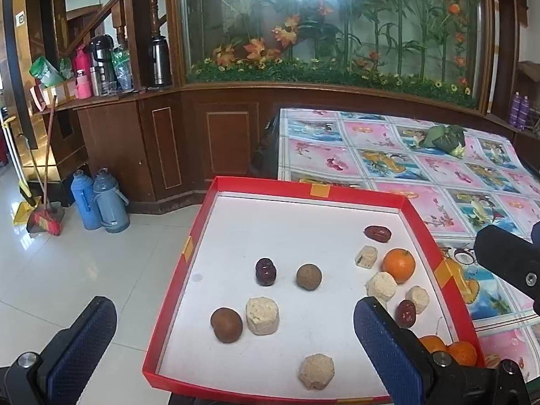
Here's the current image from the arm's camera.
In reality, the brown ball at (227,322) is 22 millimeters wide.
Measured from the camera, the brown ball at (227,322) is 196 millimeters away.
